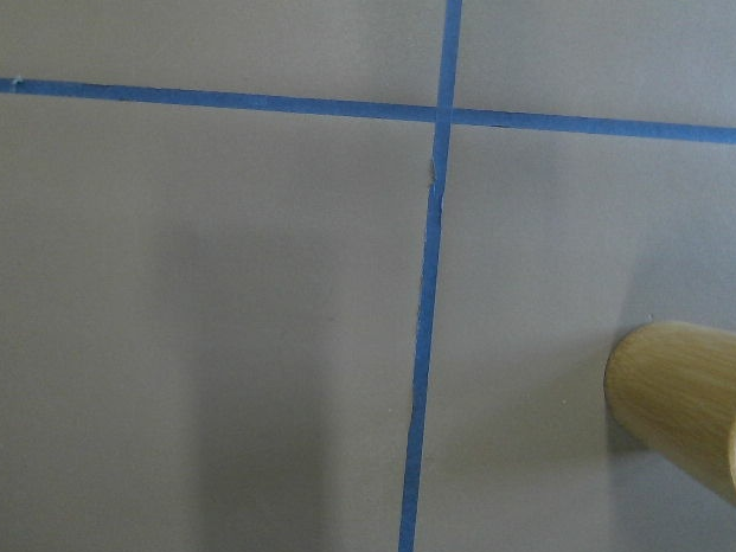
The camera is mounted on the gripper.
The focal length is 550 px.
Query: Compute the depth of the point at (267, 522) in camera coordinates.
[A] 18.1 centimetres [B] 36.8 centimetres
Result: B
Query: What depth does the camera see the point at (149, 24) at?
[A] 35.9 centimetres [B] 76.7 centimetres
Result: A
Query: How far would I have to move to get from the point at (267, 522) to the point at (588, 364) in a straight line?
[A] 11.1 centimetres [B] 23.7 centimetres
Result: B
